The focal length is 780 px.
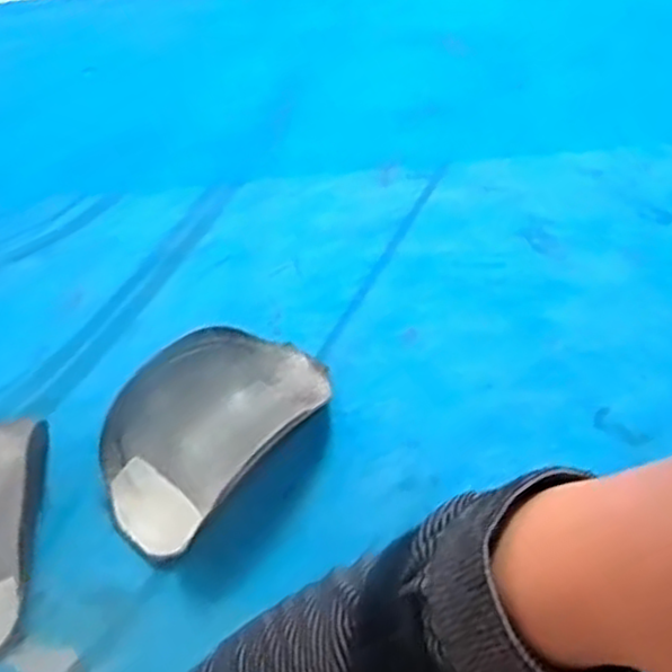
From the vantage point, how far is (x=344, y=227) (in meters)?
0.571

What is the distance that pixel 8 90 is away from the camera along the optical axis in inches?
29.43

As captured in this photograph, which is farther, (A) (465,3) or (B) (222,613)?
(A) (465,3)

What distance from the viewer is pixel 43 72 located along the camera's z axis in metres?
0.754

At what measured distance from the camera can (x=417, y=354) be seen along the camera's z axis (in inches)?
19.80

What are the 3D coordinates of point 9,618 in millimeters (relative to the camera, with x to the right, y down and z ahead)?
(-167, 144, 456)

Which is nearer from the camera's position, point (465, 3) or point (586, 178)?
point (586, 178)

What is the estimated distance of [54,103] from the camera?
72.0 centimetres

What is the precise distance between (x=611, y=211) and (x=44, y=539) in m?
0.425

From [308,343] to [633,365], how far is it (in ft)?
0.691

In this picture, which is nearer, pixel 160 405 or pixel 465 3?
pixel 160 405

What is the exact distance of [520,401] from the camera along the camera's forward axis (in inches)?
18.74

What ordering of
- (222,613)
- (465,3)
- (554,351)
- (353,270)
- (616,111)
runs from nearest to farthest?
(222,613)
(554,351)
(353,270)
(616,111)
(465,3)

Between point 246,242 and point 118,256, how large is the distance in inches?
3.90

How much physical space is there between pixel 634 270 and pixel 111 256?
1.262 feet

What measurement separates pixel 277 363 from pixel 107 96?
1.120 ft

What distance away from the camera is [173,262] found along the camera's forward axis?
1.927ft

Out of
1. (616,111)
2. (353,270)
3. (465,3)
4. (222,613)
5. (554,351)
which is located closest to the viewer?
(222,613)

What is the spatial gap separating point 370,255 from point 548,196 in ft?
0.471

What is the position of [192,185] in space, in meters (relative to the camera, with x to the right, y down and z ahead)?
(-0.111, -0.121, 0.621)

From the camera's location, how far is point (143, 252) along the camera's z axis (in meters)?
0.601

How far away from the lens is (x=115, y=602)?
0.459 metres

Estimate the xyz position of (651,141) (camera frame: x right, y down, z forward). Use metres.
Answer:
(0.252, -0.155, 0.580)
